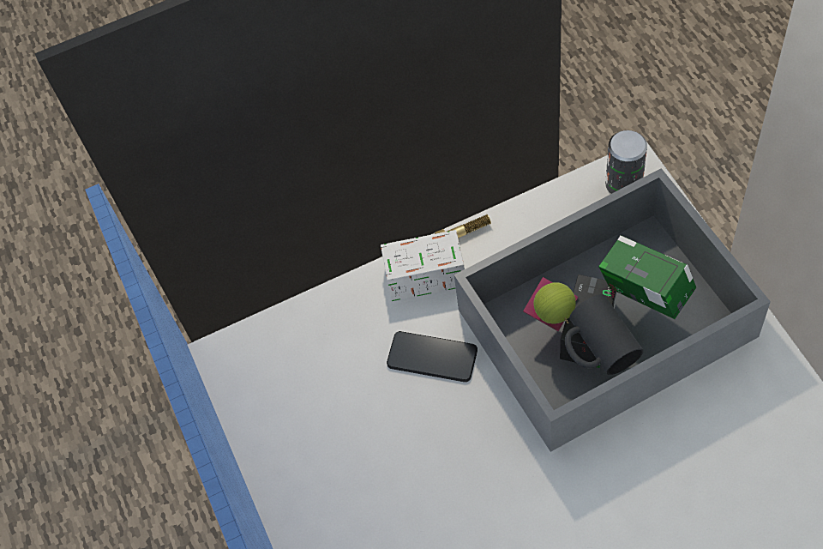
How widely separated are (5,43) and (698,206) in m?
2.06

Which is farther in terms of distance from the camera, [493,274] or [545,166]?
[545,166]

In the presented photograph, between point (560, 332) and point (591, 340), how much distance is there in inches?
5.91

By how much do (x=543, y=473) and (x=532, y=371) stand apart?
6.99 inches

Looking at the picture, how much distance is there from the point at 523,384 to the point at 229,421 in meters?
0.50

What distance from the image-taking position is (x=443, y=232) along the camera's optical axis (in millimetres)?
2068

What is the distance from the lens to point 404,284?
2.05 m

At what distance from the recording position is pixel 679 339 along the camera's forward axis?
200.4 centimetres

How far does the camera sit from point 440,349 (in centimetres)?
203.1

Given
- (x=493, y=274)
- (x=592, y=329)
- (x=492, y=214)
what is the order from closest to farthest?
(x=592, y=329), (x=493, y=274), (x=492, y=214)

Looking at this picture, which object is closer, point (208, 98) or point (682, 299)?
point (682, 299)

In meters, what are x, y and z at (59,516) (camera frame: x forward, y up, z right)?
(2.817, -0.563, -0.818)

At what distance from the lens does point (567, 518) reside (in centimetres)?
187.2

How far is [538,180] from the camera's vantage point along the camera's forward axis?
2.83m

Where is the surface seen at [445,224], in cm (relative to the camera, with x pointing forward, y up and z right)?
(280.2, 11.6, 7.8)

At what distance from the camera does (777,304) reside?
2.70 meters

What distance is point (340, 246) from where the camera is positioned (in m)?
2.68
